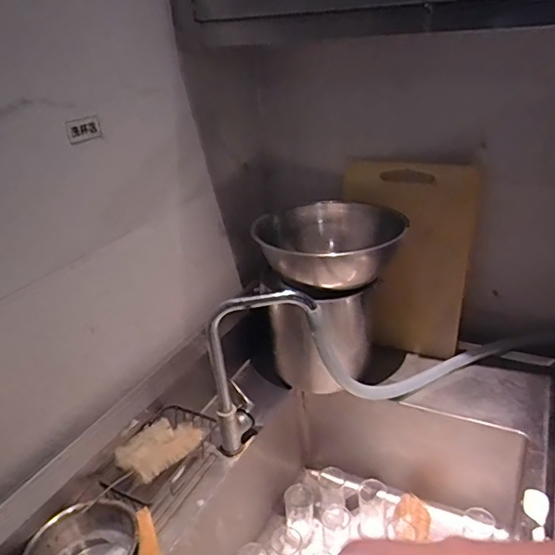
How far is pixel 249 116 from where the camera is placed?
1411 millimetres

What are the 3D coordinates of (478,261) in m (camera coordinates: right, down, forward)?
(0.516, -0.041, 1.281)

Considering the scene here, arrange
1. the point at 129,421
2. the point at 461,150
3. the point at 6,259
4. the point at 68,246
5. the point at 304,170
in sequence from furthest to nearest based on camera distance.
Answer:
the point at 304,170 > the point at 461,150 > the point at 129,421 > the point at 68,246 > the point at 6,259

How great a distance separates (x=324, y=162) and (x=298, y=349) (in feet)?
1.75

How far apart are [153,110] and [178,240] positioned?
27.4 centimetres

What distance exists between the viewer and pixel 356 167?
1336 mm

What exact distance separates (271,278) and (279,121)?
49.0cm

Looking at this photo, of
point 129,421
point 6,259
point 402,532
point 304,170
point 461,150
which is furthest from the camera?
point 304,170

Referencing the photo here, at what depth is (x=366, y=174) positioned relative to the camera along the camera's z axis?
1323 millimetres

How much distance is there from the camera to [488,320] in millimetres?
1377

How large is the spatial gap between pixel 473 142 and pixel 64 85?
2.853 ft

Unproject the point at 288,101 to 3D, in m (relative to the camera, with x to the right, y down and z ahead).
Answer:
(0.029, -0.469, 1.347)

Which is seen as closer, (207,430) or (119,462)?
(119,462)

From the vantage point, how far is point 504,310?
132.1 cm

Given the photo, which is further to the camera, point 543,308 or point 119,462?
point 543,308

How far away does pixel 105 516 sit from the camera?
79.8 cm

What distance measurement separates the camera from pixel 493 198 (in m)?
1.19

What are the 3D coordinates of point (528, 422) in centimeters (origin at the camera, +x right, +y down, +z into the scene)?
(51.9, 30.1, 102.7)

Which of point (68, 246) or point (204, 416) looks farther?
point (204, 416)

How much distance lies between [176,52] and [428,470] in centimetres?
110.5

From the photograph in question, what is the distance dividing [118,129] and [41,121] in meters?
0.15

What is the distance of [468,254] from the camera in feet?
4.16

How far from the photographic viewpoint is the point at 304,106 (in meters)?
1.33
